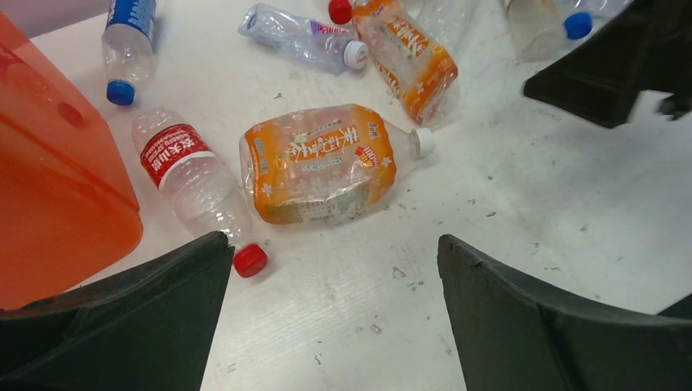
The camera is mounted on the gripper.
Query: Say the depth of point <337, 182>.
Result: Roughly 33.9 cm.
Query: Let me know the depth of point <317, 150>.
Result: Roughly 35.0 cm.
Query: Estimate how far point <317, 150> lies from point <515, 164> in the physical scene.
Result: Roughly 23.0 cm.
